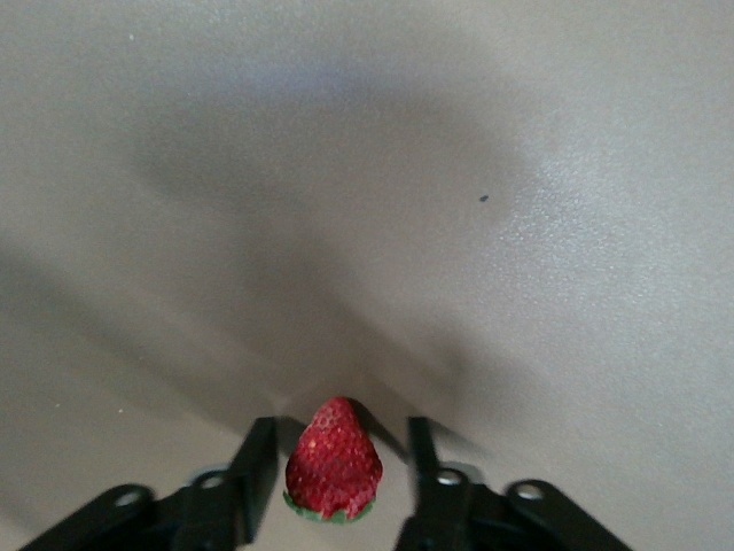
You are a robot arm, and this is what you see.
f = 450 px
more distant: the point at 182,456 or the point at 524,347: the point at 182,456
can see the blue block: false
the strawberries at 333,462 camera distance: 132 mm
deeper of the point at 578,51 and the point at 508,367: the point at 508,367
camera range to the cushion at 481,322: not visible
